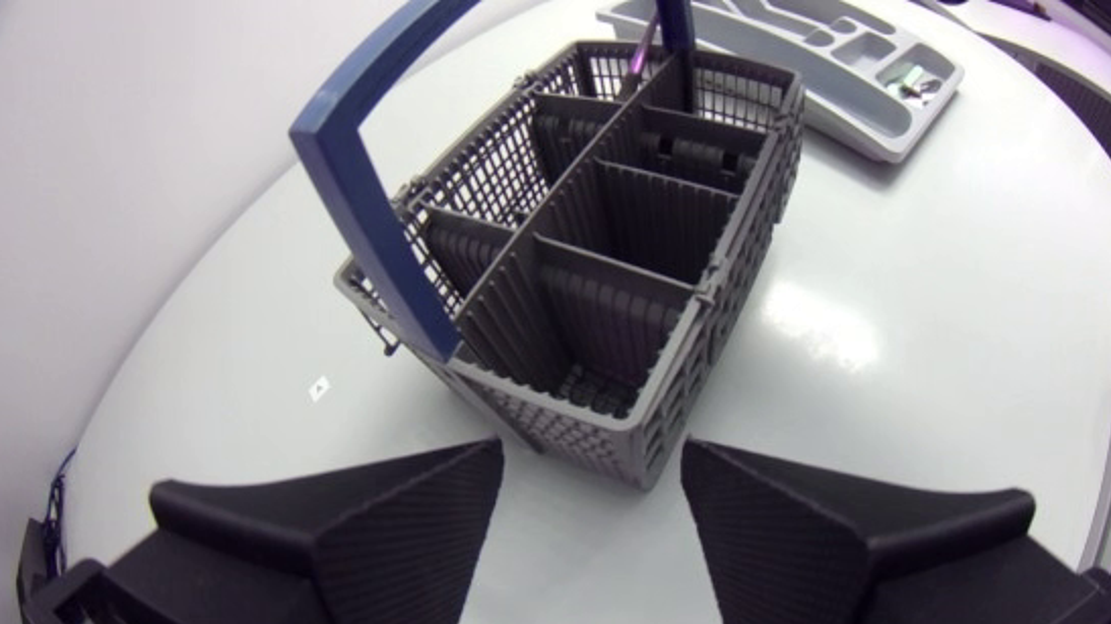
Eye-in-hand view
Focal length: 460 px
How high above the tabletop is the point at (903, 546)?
0.191 meters
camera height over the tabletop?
0.241 meters
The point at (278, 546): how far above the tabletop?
0.204 meters
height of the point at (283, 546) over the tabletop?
0.204 meters
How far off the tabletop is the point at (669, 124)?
0.093 meters
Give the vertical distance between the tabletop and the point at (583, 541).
0.000 meters
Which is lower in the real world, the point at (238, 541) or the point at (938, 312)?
the point at (938, 312)
